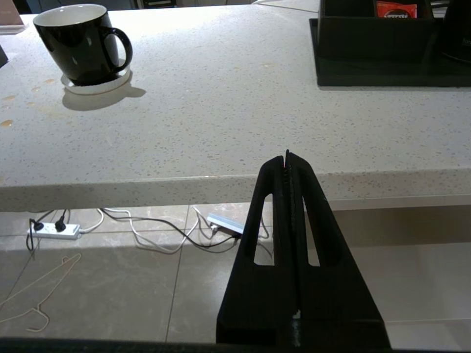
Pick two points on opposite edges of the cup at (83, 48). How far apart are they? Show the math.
Actual size ≈ 10.0 cm
Opposite edges: (55, 62), (121, 30)
Size in pixels = sqrt((121 - 55)^2 + (62 - 30)^2) = 73 px
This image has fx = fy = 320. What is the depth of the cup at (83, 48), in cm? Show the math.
Depth = focal length * actual size / size in pixels = 320 * 10.0 / 73 = 43.8 cm
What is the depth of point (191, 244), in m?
1.271
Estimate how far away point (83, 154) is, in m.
0.343
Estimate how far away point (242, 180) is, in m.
0.296
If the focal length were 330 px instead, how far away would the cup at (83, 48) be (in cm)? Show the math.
Depth = focal length * actual size / size in pixels = 330 * 10.0 / 73 = 45.2 cm
